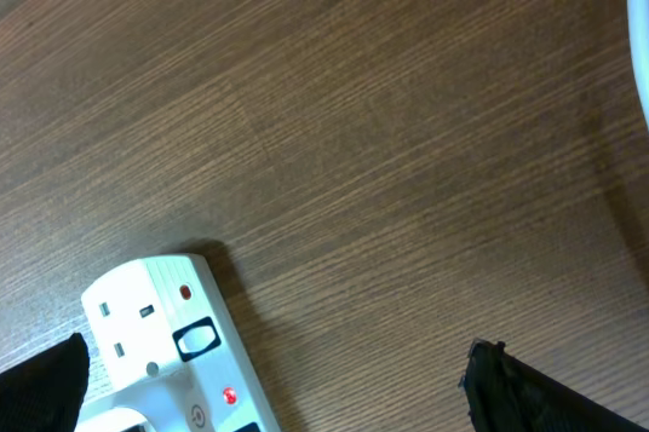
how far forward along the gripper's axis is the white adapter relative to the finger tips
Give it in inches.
approx. 2.0 in
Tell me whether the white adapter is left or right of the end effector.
left
